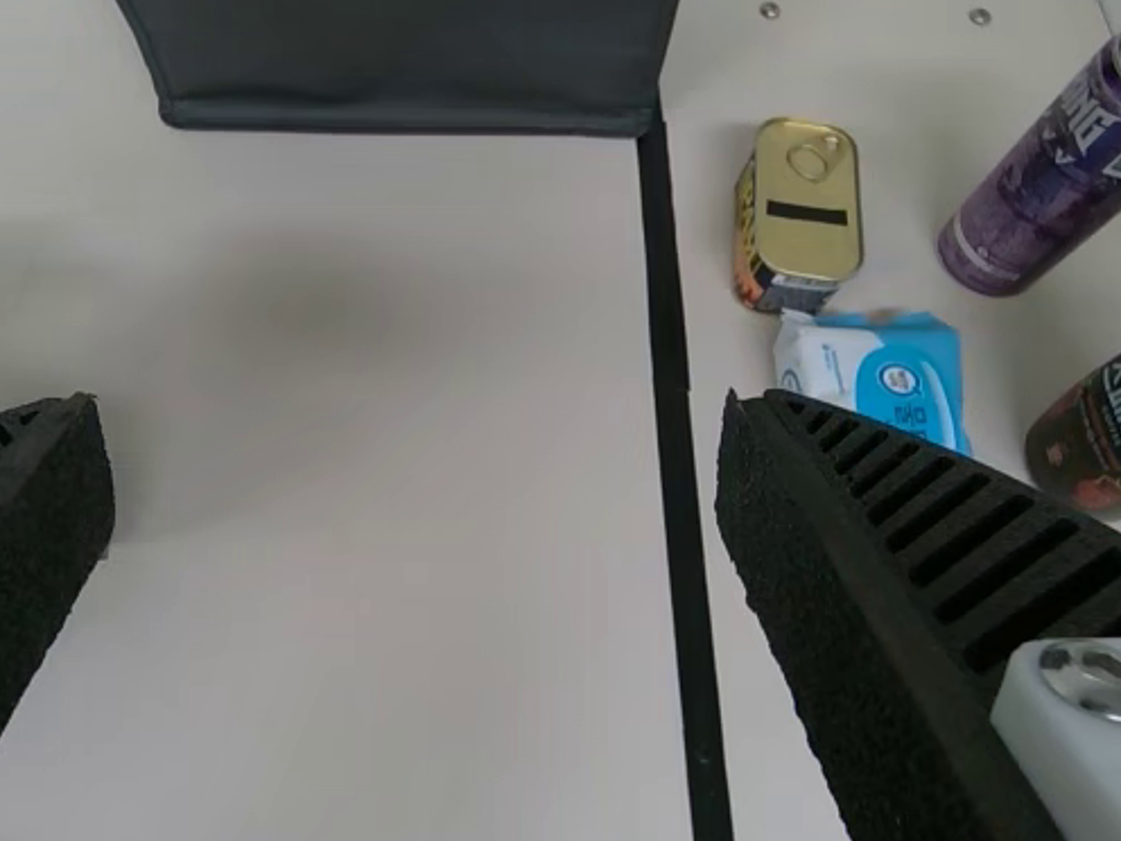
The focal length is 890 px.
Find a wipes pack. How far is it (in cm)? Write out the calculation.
Location: (891, 371)
Endpoints: (782, 323), (962, 390)
Apparent size = √((962 − 782)² + (390 − 323)²) = 192 px
Physical size ≈ 9.0 cm
Distance from the camera = focal length × physical size ÷ apparent size = 890 × 9.0 ÷ 192 = 41.7 cm
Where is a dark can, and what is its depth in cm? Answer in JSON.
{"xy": [1117, 441], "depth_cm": 39.4}
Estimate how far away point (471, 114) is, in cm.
53.4
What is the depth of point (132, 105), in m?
0.548
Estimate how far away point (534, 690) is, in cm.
41.0
